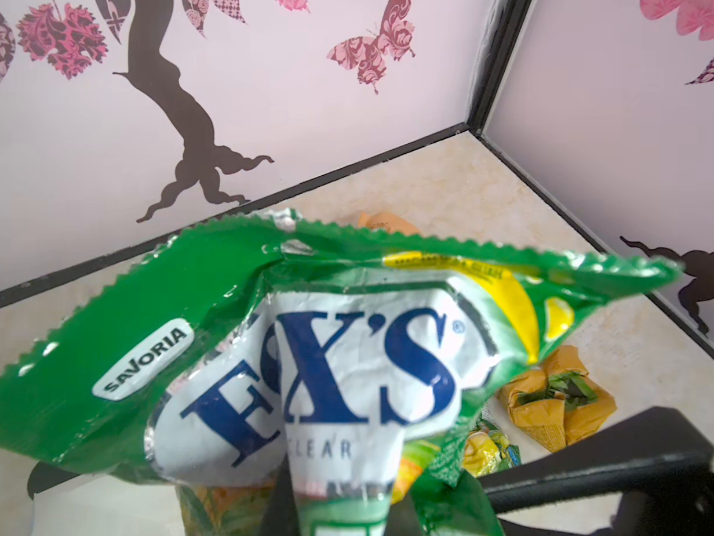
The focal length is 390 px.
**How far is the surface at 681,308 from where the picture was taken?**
It's 0.693 m away.

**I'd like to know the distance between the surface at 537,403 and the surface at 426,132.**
My estimate is 0.592 m.

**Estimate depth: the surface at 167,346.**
Depth: 0.082 m.

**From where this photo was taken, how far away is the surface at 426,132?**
Somewhere near 0.879 m.

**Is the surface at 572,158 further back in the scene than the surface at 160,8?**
yes

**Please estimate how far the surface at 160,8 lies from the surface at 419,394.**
It's about 0.562 m.

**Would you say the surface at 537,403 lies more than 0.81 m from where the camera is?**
no

